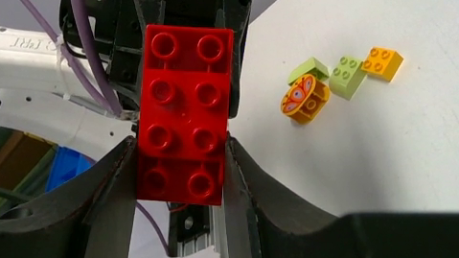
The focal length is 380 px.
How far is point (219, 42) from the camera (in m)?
0.129
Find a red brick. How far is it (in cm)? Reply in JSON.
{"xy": [184, 113], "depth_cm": 13.0}
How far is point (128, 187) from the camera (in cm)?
11.4
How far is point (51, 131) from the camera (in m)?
0.491
